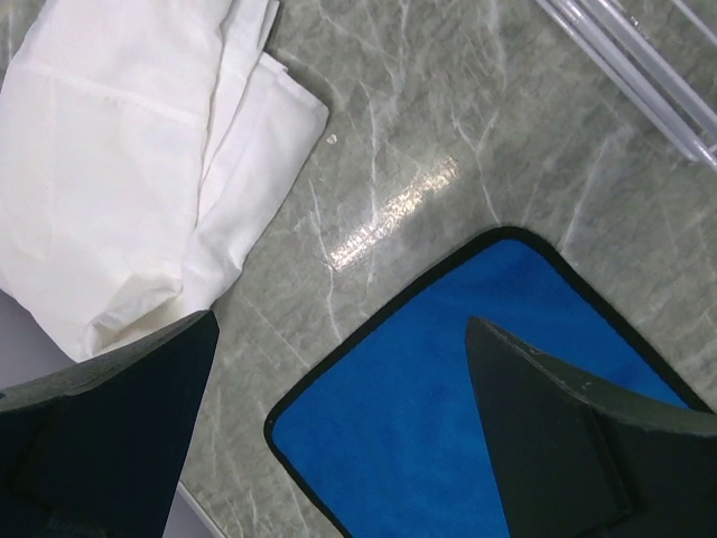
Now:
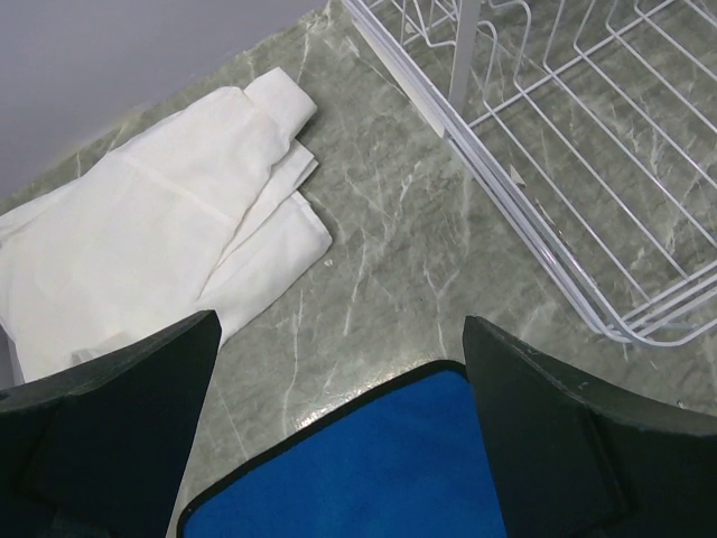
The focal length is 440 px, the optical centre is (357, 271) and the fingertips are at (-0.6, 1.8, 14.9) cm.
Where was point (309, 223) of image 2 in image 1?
[294, 97]
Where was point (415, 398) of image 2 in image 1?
[471, 277]
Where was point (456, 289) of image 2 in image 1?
[498, 137]
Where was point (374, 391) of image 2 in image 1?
[424, 278]
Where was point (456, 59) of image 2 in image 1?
out of view
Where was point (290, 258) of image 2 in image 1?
[285, 150]
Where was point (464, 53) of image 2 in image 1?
out of view
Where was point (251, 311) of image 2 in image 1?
[260, 220]
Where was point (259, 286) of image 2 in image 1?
[259, 192]
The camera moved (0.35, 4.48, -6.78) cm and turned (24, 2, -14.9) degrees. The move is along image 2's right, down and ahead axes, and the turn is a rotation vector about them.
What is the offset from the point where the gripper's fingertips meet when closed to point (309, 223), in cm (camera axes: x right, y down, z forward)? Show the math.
Match in image 1: (294, 97)
Lens distortion: small
Corrected for the turn = (294, 97) rotated by (-24, -2, 14.9) degrees = (304, 276)
Shift in y = 276 - 223 = 53 px
Pixels from centre = 276 - 271 = 5 px
Depth = (focal length · move down - pixels from centre · move ahead) / shift = (440 · 4.48 - 5 · (-6.78)) / 53 = (1971.2 - (-33.9)) / 53 = 2005.1 / 53 = 37.8 cm
Right of the camera = (x - centre x) · depth / focal length = (309 - 357) · 37.8 / 440 = -4.1 cm
Down from the camera = (y - centre y) · depth / focal length = (223 - 271) · 37.8 / 440 = -4.1 cm
From the fingertips = (right, down, depth) - fingertips = (-4.1, -4.1, 37.8) - (-0.6, 1.8, 14.9) = (-3.5, -5.9, 22.9) cm
Between the fingers? no
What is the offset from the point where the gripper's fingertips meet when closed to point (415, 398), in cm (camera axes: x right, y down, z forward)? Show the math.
Match in image 1: (471, 277)
Lens distortion: small
Corrected for the turn = (471, 277) rotated by (-24, -2, 14.9) degrees = (435, 503)
Shift in y = 503 - 398 = 105 px
Pixels from centre = 503 - 271 = 232 px
Depth = (focal length · move down - pixels from centre · move ahead) / shift = (440 · 4.48 - 232 · (-6.78)) / 105 = (1971.2 - (-1572.96)) / 105 = 3544.16 / 105 = 33.8 cm
Right of the camera = (x - centre x) · depth / focal length = (415 - 357) · 33.8 / 440 = 4.5 cm
Down from the camera = (y - centre y) · depth / focal length = (398 - 271) · 33.8 / 440 = 9.8 cm
From the fingertips = (right, down, depth) - fingertips = (4.5, 9.8, 33.8) - (-0.6, 1.8, 14.9) = (5.1, 8.0, 18.9) cm
Between the fingers? no
